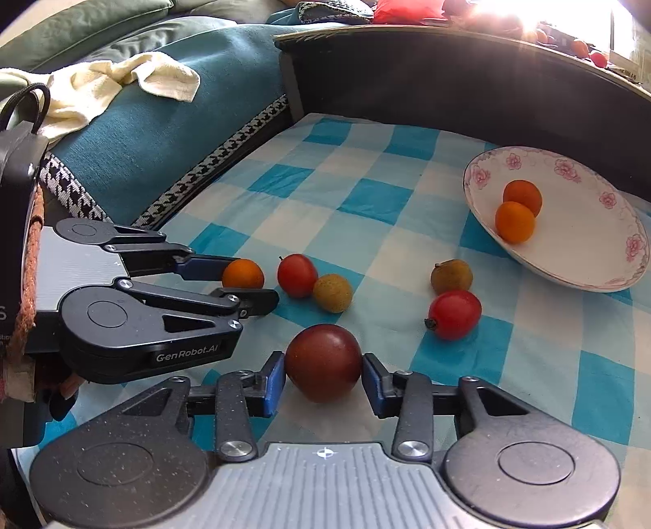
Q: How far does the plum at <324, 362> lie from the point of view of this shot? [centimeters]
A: 12.5 cm
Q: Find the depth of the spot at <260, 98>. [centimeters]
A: 34.0 cm
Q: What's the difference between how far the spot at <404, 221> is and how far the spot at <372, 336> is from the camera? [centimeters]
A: 5.7 cm
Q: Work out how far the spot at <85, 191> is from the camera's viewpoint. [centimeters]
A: 20.2 cm
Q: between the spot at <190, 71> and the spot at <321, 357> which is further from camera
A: the spot at <190, 71>
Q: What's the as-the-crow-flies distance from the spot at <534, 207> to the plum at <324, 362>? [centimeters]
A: 19.4 cm
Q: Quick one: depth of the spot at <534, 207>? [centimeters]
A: 18.5 cm
